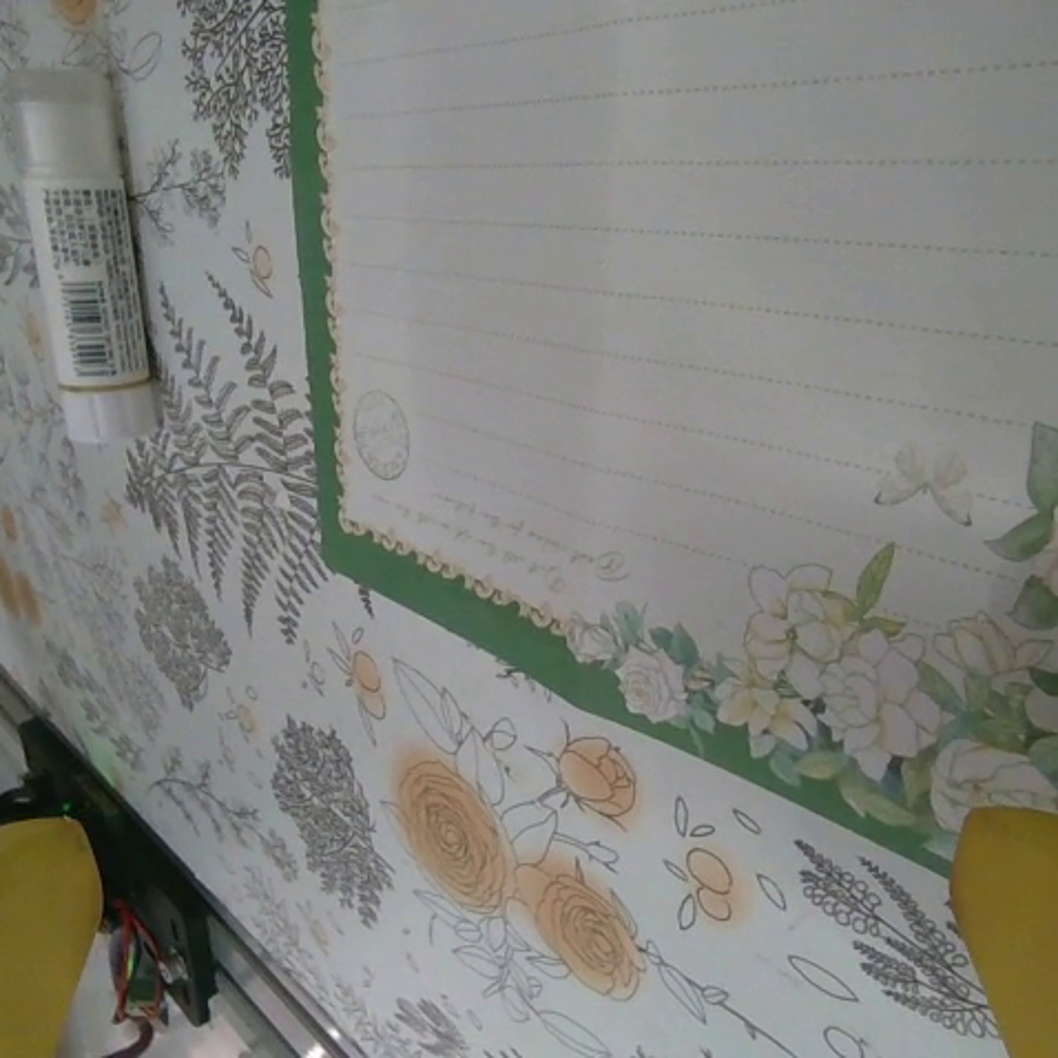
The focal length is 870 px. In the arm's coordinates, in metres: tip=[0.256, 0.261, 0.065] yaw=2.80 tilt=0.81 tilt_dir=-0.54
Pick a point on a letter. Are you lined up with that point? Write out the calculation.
Letter: pixel (731, 330)
Going straight down, the gripper lands at: (777, 690)
Offset right in the image: about -0.010 m
Offset up in the image: about 0.053 m
Image right, in the arm's axes = (cos(yaw), sin(yaw)) = (cos(2.80), sin(2.80)) = (-0.942, 0.335)
Image up, in the arm's axes = (-sin(yaw), cos(yaw)) = (-0.335, -0.942)
Move = offset right * image right + offset up * image up = -0.010 * (-0.942, 0.335) + 0.053 * (-0.335, -0.942) = (-0.008, -0.053) m
Goal = tip + move = (0.256, 0.261) + (-0.008, -0.053) = (0.248, 0.208) m
Length of the move = sqrt((-0.008)^2 + (-0.053)^2) = 0.054 m
Lined up (within 0.02 m)? 0.054 >= 0.02, so no
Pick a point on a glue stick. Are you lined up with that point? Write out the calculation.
Glue stick: pixel (85, 253)
Going straight down, the gripper lands at: (777, 690)
Offset right in the image: about -0.197 m
Offset up in the image: about 0.067 m
Image right, in the arm's axes = (cos(yaw), sin(yaw)) = (cos(2.80), sin(2.80)) = (-0.942, 0.335)
Image up, in the arm's axes = (-sin(yaw), cos(yaw)) = (-0.335, -0.942)
Move = offset right * image right + offset up * image up = -0.197 * (-0.942, 0.335) + 0.067 * (-0.335, -0.942) = (0.163, -0.129) m
Goal = tip + move = (0.256, 0.261) + (0.163, -0.129) = (0.419, 0.132) m
Length of the move = sqrt(0.163^2 + (-0.129)^2) = 0.208 m
Lined up (within 0.02 m)? 0.208 >= 0.02, so no
